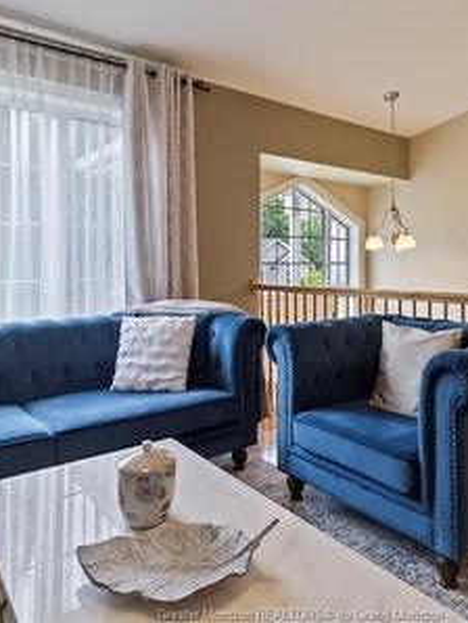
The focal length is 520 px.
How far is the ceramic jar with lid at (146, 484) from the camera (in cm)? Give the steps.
Endpoints: (145, 440), (145, 529)
Real size: about 22.1 cm
Size in pixels = 529 - 440 = 89 px
Distance = focal length * real size / size in pixels = 520 * 22.1 / 89 = 129.1 cm
